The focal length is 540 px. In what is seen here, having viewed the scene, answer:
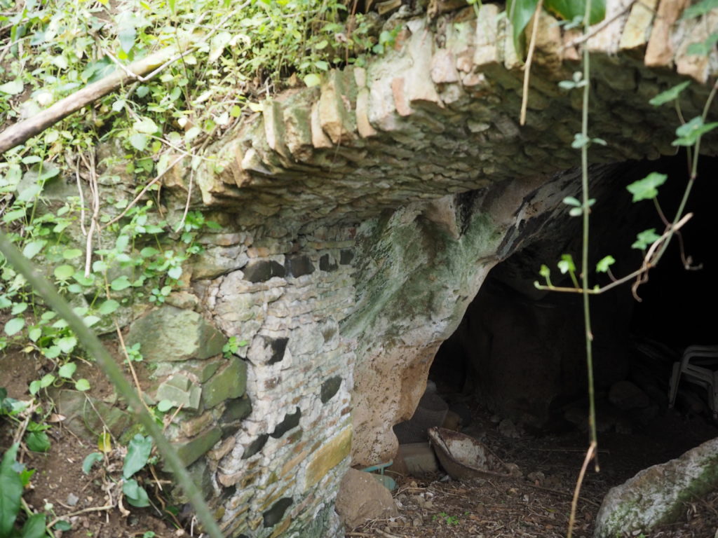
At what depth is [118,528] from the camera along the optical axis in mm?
1845

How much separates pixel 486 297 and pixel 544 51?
473cm

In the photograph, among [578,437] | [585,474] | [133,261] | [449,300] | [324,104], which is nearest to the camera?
[324,104]

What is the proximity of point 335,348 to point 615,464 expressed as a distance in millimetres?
3315

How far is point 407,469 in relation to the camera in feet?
15.1

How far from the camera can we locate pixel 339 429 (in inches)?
118

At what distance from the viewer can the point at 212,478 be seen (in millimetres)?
2236

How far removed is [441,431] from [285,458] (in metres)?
2.53

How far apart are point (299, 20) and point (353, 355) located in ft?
5.90

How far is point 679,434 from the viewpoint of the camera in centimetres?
521

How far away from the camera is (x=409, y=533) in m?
3.62

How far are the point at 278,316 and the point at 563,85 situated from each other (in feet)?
5.21

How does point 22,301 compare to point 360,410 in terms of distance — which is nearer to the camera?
point 22,301

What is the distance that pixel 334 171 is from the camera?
1917mm

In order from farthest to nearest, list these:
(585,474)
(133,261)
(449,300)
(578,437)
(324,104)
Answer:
(578,437) > (585,474) > (449,300) > (133,261) > (324,104)

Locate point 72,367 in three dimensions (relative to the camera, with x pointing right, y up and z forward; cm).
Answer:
(-102, -35, 192)

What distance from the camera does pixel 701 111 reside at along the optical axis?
52.4 inches

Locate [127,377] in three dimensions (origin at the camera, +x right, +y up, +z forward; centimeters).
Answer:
(-87, -41, 203)

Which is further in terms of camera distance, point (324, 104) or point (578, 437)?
point (578, 437)

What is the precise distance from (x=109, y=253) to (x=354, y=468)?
9.04ft

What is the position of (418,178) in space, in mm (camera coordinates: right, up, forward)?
(226, 344, 2070)

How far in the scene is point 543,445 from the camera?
5.27m

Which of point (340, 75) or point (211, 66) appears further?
point (211, 66)
